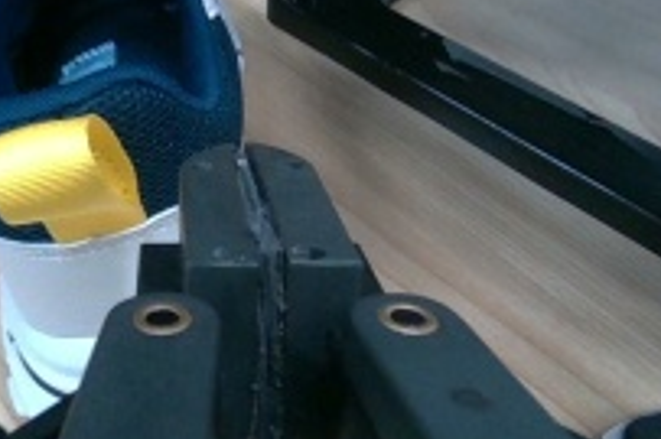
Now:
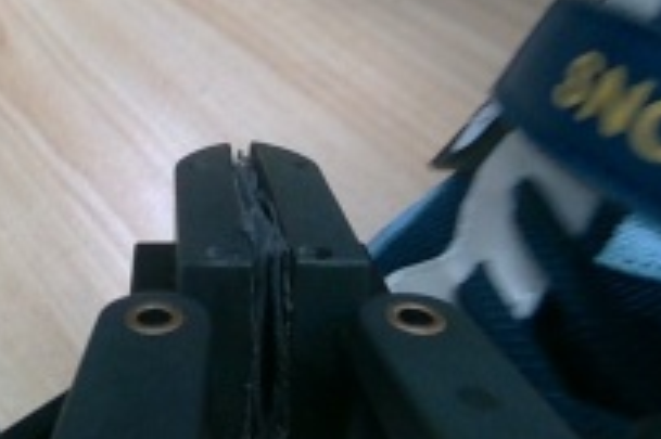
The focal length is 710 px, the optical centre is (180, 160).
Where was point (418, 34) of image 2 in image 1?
hidden
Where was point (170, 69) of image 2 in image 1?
hidden
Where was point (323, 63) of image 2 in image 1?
hidden
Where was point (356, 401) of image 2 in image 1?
on the gripper
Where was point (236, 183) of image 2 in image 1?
on the gripper
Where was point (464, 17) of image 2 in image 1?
hidden
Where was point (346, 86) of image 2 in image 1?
hidden
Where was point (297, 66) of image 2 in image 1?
hidden
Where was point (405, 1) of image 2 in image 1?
hidden
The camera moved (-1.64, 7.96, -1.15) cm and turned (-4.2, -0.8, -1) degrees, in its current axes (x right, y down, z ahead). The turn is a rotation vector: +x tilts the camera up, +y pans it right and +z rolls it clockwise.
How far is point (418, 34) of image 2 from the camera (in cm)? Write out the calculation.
Match in image 1: hidden, so can't triangulate
Depth by eye ≈ 21.9 cm
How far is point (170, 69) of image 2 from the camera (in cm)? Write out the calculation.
Match in image 1: hidden, so can't triangulate
Depth by eye ≈ 22.3 cm
